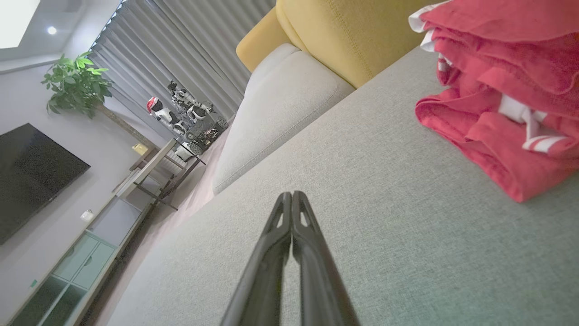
how far the low cabinet at (77, 267) from the plant at (77, 85)
Answer: 2.27 m.
How far does the camera sit from point (511, 18)?
Answer: 0.13 m.
Measure how far point (451, 66) and point (429, 262) are from each other.
Answer: 0.18 m.
